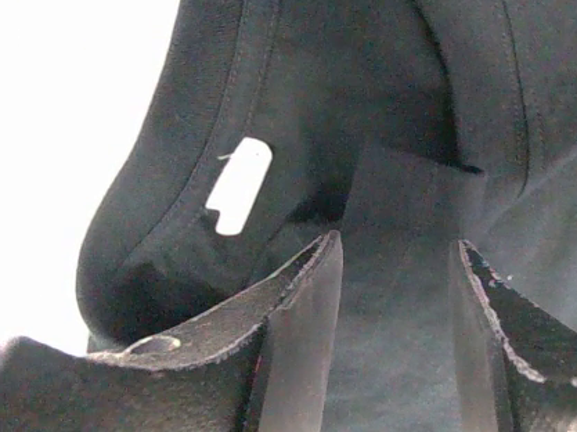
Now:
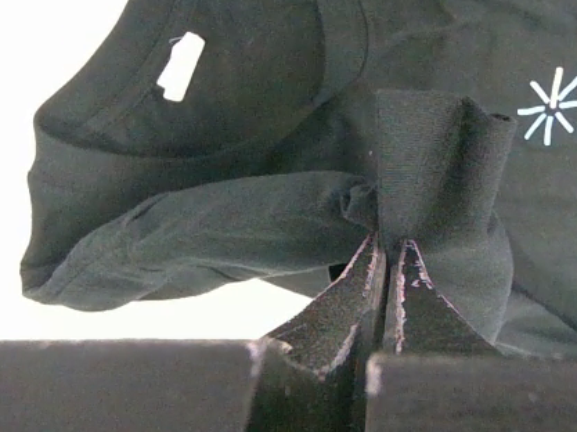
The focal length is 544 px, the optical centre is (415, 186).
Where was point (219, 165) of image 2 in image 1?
hidden
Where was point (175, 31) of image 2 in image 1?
[225, 140]
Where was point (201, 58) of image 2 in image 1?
[269, 173]
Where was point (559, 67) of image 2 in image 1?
out of view
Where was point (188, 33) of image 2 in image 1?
[247, 140]
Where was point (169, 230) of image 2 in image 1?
out of view
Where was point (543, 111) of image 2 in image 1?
out of view
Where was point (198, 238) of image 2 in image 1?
out of view
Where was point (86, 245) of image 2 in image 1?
hidden
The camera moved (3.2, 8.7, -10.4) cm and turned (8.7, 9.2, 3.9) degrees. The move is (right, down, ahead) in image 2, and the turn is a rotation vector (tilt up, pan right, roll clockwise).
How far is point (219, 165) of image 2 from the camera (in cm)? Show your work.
Same point in image 1: hidden, so can't triangulate
Depth by eye ~ 28.8 cm
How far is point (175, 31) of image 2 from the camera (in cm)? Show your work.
Same point in image 1: (225, 140)
Lens distortion: small
With the camera's turn undone = (225, 140) rotated by (-8.7, -9.2, -3.9) degrees = (120, 240)
Disparity in y = 240 - 31 = 209 px
Pixels from centre = 240 - 186 = 54 px
Depth = (focal length * move down - pixels from centre * move ahead) / disparity = (544 * 8.7 - 54 * (-10.4)) / 209 = (4732.8 - (-561.6)) / 209 = 5294.4 / 209 = 25.3 cm
